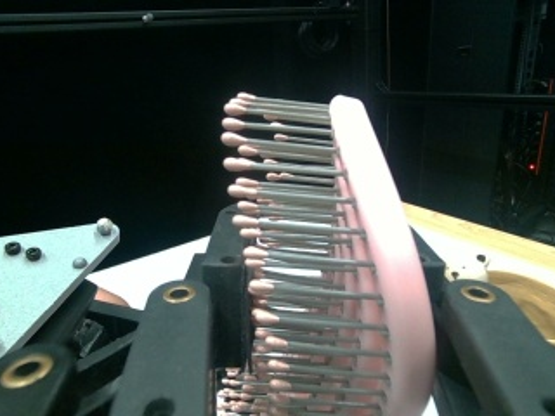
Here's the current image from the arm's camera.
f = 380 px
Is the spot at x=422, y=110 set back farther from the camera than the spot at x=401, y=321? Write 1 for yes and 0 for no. 1
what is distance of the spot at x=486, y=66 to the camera about 132 cm
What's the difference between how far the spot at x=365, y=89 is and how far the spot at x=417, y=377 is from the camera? about 131 cm
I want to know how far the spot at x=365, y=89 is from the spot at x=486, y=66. about 42 cm
